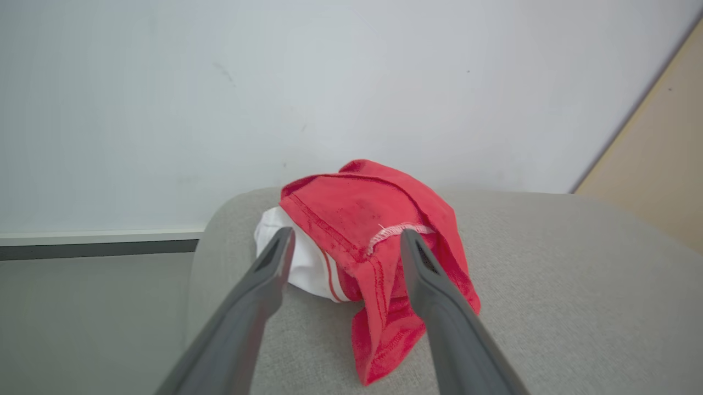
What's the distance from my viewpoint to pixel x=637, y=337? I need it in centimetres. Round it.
25 centimetres
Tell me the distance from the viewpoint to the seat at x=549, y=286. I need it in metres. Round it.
0.29 metres
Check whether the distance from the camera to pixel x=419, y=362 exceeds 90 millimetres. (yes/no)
yes
